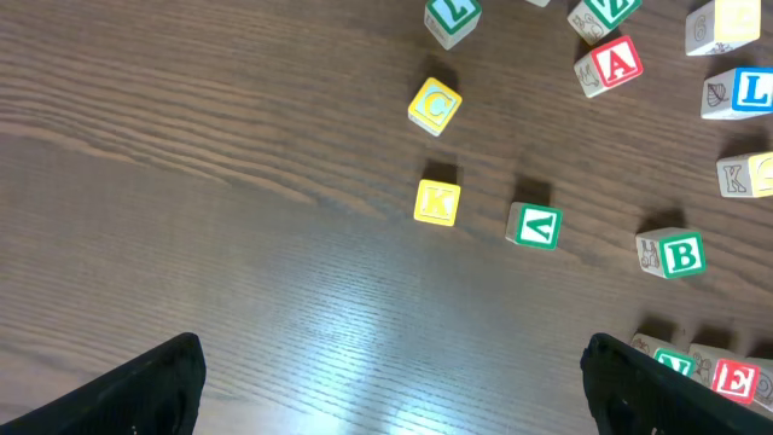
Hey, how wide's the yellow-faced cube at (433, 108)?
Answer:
1.2 inches.
